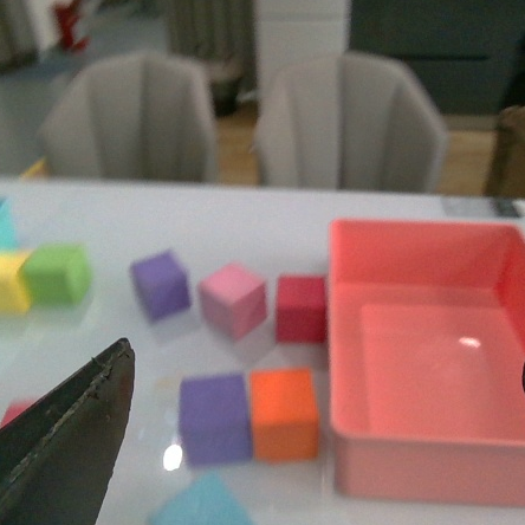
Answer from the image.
Operator: Does a tool sliding straight from the orange cube at (283,399) to the blue block at (203,507) move toward the image's right edge?
Robot: no
Operator: A point one quarter of the way from the orange cube at (283,399) toward the blue block at (203,507) lies on which side of the orange cube at (283,399), left or right?
Robot: left
